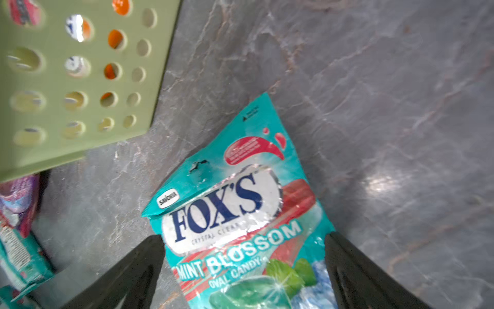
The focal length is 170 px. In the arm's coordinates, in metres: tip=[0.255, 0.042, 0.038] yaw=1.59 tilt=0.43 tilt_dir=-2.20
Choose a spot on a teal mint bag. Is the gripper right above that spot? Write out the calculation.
Teal mint bag: pixel (235, 214)
Spot straight below the gripper: (250, 234)
Error right in the image ≈ -0.010 m
Error up in the image ≈ 0.011 m
Image right, in the arm's axes = (cos(yaw), sin(yaw)) = (cos(1.59), sin(1.59)) = (-0.019, 1.000)
Image up, in the arm's axes = (-sin(yaw), cos(yaw)) = (-1.000, -0.019)
Move = error right × image right + error up × image up = -0.010 × (-0.019, 1.000) + 0.011 × (-1.000, -0.019) = (-0.011, -0.010) m
Target = tip + move = (0.255, 0.042) + (-0.011, -0.010) = (0.244, 0.032) m
Length of the move = √((-0.011)² + (-0.010)²) = 0.015 m
Lined up (within 0.02 m)? 0.015 < 0.02, so yes
